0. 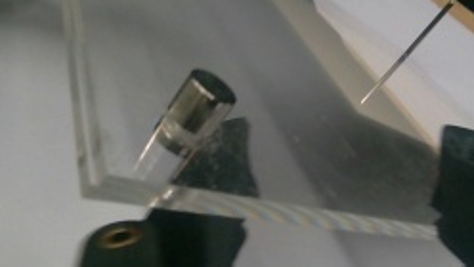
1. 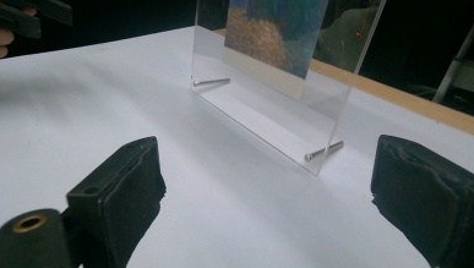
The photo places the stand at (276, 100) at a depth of 0.304m.
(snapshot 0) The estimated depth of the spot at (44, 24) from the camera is 0.350m.
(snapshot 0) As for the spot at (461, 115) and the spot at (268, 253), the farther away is the spot at (461, 115).
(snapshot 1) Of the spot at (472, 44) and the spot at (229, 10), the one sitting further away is the spot at (472, 44).
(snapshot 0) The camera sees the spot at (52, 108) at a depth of 0.281m.
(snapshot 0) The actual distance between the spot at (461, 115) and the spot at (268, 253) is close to 0.228m.
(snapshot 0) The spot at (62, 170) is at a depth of 0.246m.
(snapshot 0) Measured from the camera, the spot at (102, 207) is 0.231m away.
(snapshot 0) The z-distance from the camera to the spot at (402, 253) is 0.228m.
